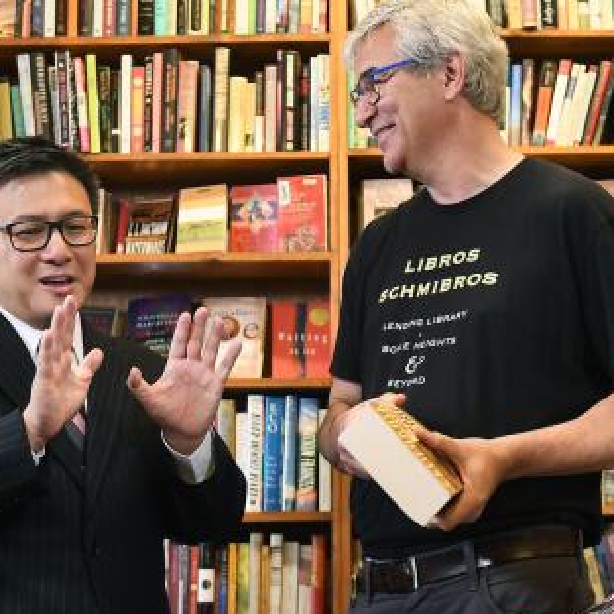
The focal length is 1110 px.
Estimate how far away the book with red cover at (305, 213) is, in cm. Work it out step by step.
Edge pixels: (301, 175), (304, 252)
Real span ≈ 20.8 cm
Apparent span = √((304 − 301)² + (252 − 175)²) = 77 px
Depth = focal length × real span ÷ apparent span = 1110 × 20.8 ÷ 77 = 299.8 cm
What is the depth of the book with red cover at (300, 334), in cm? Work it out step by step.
Edge pixels: (299, 298), (299, 380)
Real span ≈ 22.1 cm
Apparent span = 380 − 298 = 82 px
Depth = focal length × real span ÷ apparent span = 1110 × 22.1 ÷ 82 = 299.2 cm
